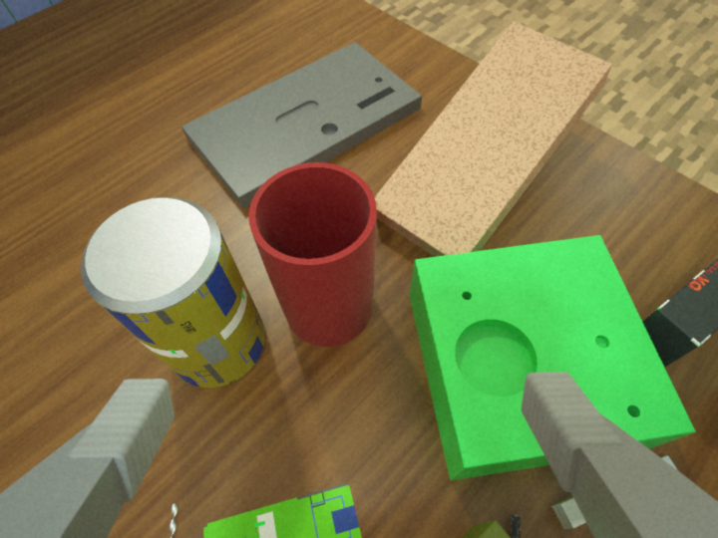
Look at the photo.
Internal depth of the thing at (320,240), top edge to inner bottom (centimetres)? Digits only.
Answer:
11.0
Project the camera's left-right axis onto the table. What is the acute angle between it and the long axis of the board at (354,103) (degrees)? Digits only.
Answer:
37
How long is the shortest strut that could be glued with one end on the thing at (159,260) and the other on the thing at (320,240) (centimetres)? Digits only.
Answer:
1.4
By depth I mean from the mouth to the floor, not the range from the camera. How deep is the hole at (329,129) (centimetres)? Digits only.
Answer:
0.7
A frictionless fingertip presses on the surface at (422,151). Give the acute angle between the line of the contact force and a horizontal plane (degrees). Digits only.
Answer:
72
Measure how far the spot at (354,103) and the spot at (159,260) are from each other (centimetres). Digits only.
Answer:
26.8
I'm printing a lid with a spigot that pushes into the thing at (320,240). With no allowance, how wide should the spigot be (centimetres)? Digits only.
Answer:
5.9
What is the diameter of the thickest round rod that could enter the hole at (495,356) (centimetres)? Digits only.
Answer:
4.6
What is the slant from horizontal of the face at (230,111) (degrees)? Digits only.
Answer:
0
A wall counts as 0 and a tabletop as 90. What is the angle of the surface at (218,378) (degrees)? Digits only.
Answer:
0
